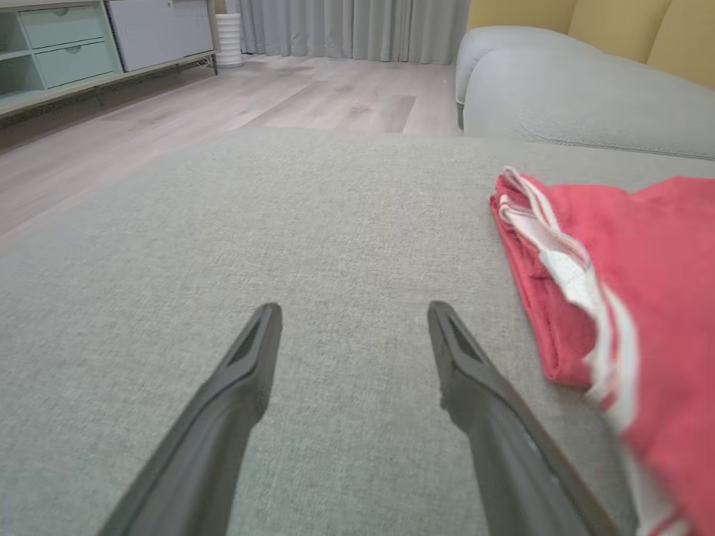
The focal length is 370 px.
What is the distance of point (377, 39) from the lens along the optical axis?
129.39 inches

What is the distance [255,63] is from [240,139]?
3162mm

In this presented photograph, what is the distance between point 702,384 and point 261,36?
4.097 metres

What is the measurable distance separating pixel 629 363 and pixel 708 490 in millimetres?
45

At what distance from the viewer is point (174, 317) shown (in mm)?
194

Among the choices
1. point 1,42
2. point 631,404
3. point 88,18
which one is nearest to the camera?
point 631,404

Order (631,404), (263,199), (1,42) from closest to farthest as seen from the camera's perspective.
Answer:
1. (631,404)
2. (263,199)
3. (1,42)

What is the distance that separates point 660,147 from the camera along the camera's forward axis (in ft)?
1.815

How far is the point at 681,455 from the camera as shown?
0.376 feet

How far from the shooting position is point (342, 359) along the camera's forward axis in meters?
0.172

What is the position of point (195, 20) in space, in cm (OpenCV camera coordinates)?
(-101.9, -156.3, 234.6)

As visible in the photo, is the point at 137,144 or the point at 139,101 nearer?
the point at 137,144

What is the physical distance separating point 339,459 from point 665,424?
0.378 feet

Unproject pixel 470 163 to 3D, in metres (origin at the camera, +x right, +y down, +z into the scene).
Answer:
(0.103, -0.095, 0.344)

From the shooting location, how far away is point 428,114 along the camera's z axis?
1.949m

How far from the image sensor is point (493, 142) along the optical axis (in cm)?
40.2

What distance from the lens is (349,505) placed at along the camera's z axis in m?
0.127

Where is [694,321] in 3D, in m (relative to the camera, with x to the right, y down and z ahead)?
(0.140, 0.022, 0.150)

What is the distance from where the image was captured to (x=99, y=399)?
0.159m

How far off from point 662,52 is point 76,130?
7.598ft

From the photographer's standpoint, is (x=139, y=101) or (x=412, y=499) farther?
(x=139, y=101)

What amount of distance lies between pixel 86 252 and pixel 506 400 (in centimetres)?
27.5
